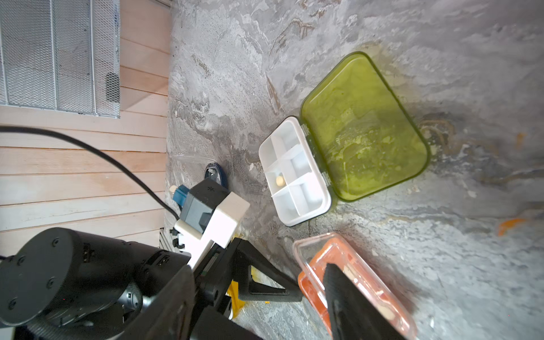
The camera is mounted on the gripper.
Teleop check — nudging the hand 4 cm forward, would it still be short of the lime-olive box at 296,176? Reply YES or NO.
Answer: YES
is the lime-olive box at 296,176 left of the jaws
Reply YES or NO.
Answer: NO
